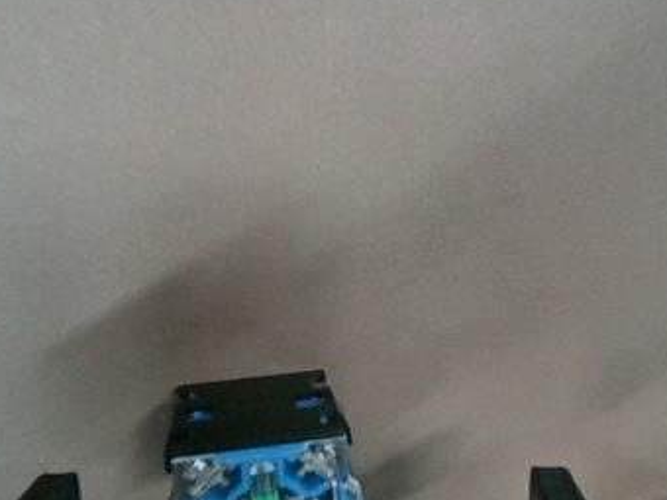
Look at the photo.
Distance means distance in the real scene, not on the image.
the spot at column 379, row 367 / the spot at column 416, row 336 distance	11 millimetres
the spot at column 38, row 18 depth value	140 millimetres
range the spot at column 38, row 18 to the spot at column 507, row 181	100 millimetres
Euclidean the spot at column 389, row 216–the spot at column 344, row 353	32 millimetres
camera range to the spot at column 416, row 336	171 millimetres
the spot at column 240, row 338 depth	165 millimetres
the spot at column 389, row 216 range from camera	162 millimetres
